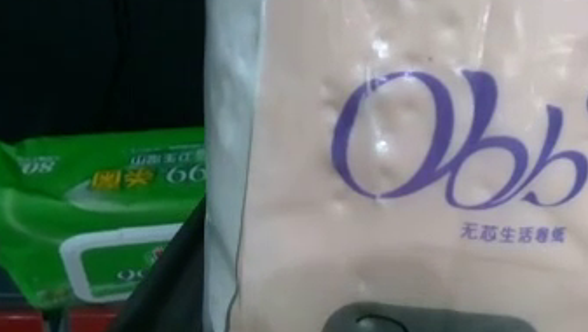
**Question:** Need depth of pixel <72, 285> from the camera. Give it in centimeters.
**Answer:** Looks like 35.8 cm.

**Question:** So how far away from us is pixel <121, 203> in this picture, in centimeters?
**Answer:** 32.8 cm.

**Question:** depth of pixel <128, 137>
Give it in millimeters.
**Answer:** I'd estimate 368 mm.

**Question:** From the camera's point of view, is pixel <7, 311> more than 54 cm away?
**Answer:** no

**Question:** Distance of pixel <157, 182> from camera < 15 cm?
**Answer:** no

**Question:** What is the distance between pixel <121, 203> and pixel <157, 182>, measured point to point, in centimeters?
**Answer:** Approximately 2.4 cm.

